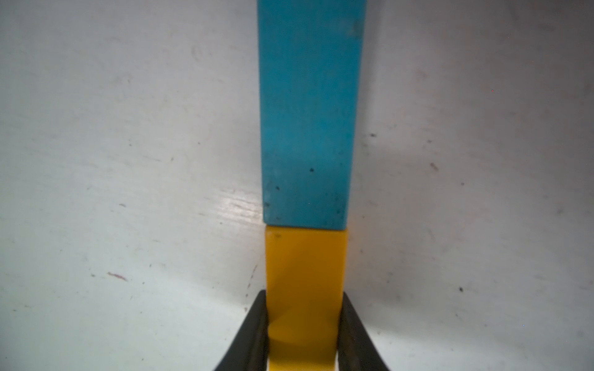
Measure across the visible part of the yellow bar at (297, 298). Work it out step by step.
True span ≈ 2.9 cm
Opposite edges: (266, 298), (342, 298)
Span in pixels = 342 - 266 = 76 px
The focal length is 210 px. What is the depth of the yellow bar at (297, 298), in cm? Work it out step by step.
Depth = focal length * true span / span in pixels = 210 * 2.9 / 76 = 8.0 cm
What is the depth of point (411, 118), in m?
0.07
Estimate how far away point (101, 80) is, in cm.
7.6
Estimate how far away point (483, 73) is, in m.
0.07
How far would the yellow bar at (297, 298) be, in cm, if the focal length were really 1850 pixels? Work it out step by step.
Depth = focal length * true span / span in pixels = 1850 * 2.9 / 76 = 70.6 cm
